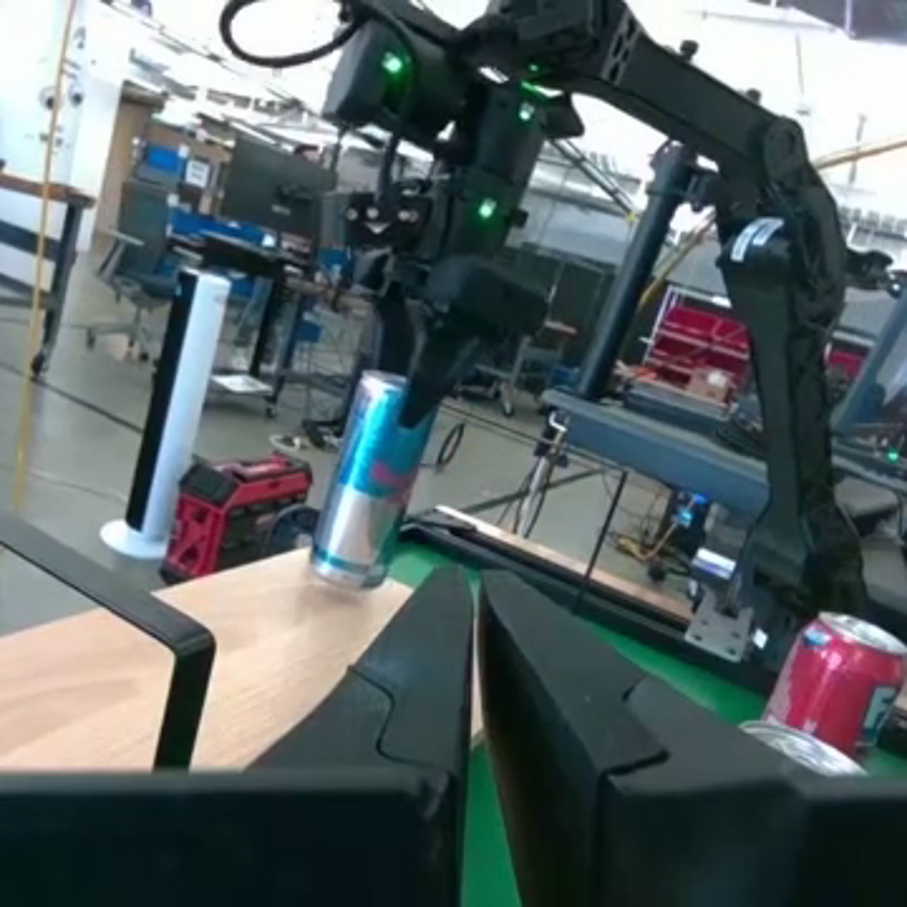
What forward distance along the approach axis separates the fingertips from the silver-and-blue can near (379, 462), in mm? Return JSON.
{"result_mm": 379}

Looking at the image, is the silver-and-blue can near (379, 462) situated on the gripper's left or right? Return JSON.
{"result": "left"}

